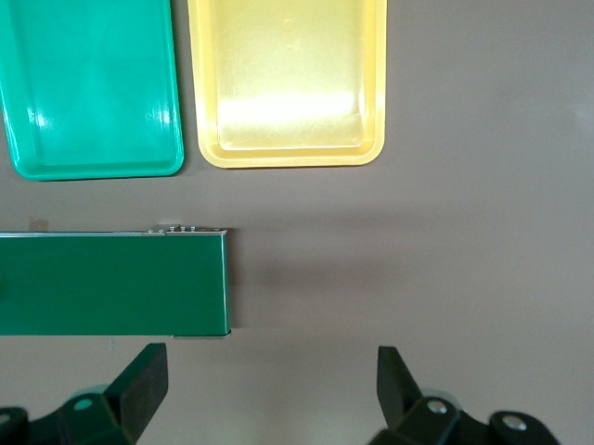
- Find the gripper-frame vertical offset from the pointing axis to the tray seen at [290, 71].
- 23.7 cm up.
- How far do I need to slide sideways to line up with the tray seen at [290, 71]?
- 0.1 cm right.
- How far forward until the jaws are level with the tray seen at [290, 71]?
- 38.1 cm.
